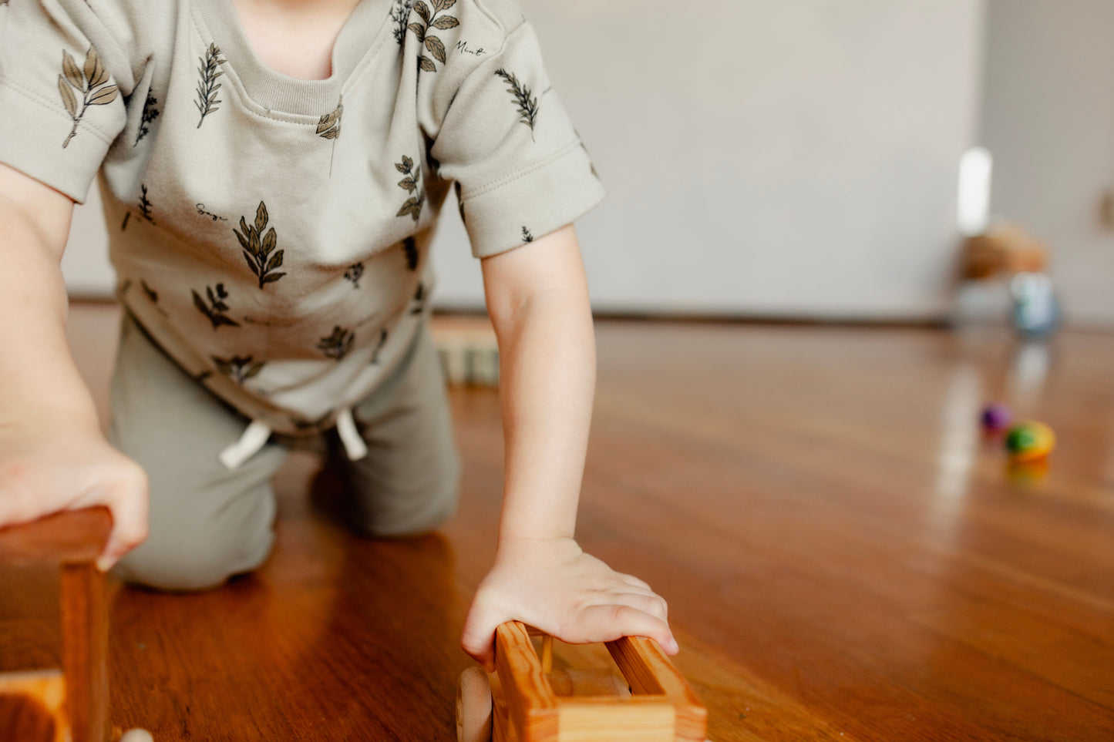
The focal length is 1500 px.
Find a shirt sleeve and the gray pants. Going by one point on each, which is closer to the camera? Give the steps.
Shirt sleeve: pixel (513, 150), depth ≈ 77.0 cm
Gray pants: pixel (243, 496), depth ≈ 98.4 cm
Comparison: 77.0 < 98.4
Closer: shirt sleeve
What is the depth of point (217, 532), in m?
0.926
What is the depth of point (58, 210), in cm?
70.7
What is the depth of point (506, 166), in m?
0.769
